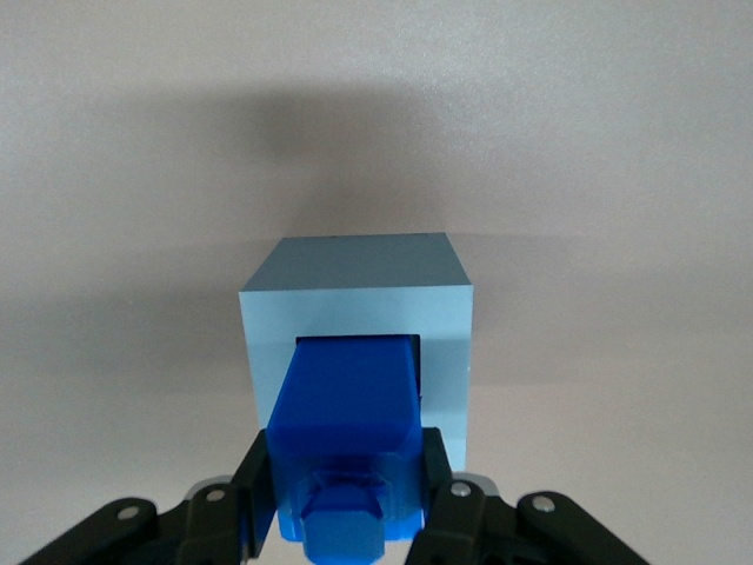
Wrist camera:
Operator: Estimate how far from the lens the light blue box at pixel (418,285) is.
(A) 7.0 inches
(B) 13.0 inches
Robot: A
